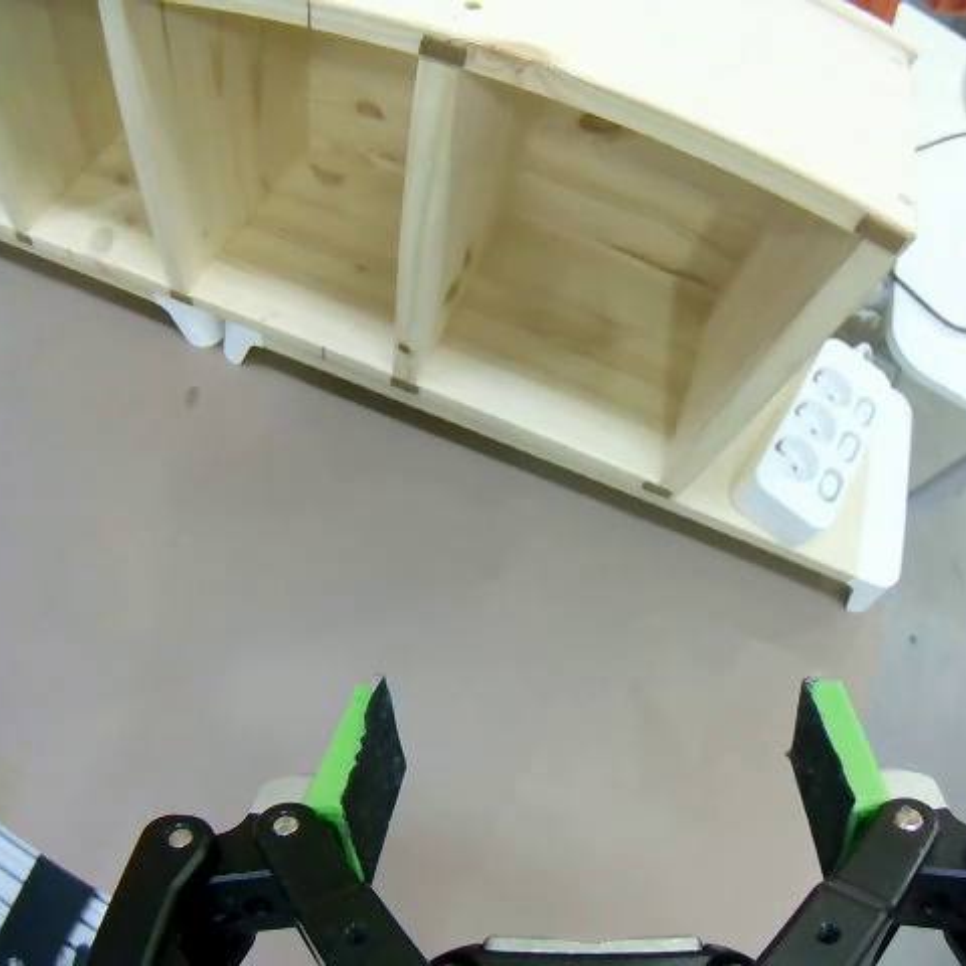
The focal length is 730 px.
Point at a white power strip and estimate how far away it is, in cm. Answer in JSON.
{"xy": [791, 492], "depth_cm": 50.0}
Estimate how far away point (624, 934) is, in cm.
44.0
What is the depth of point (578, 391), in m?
0.516
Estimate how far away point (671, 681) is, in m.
0.523
